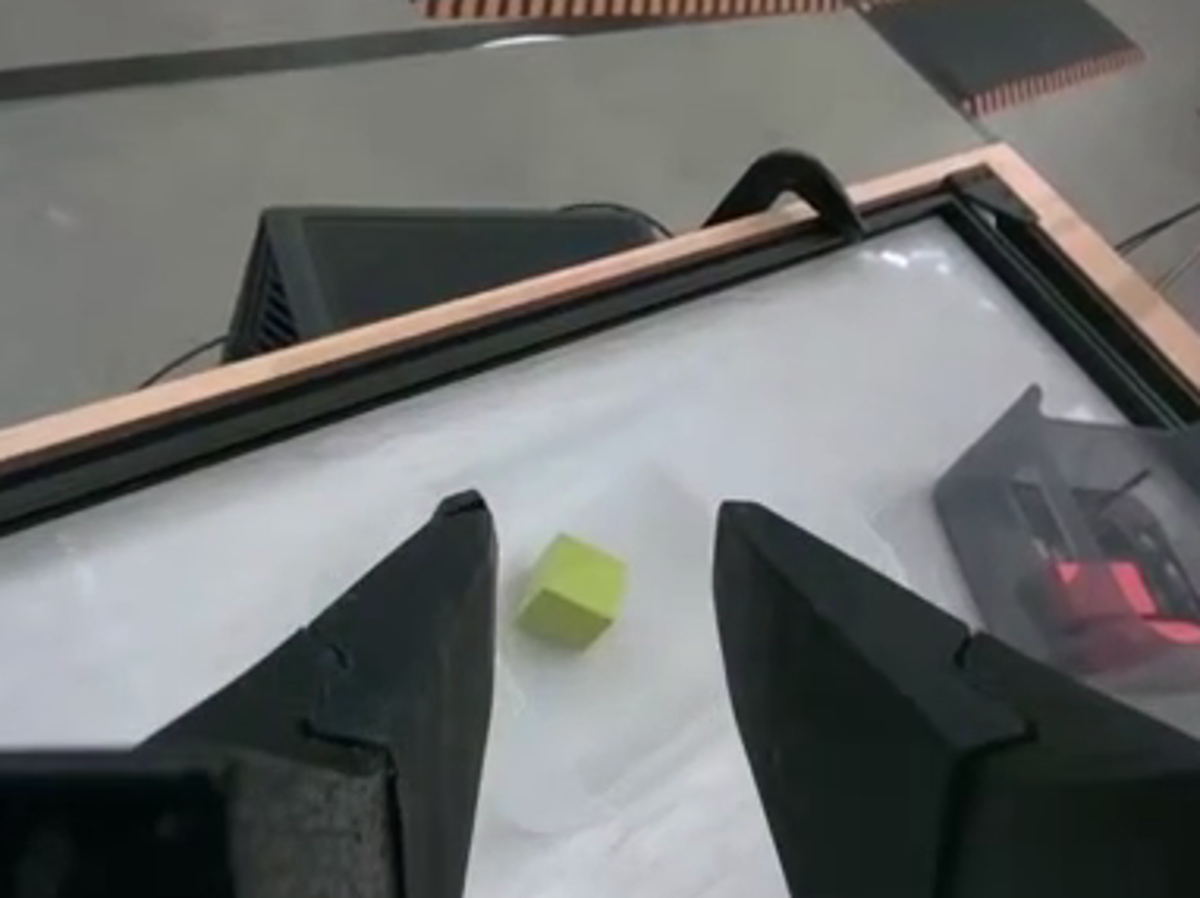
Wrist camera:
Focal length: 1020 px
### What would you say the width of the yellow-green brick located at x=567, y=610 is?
My estimate is 3.5 cm.

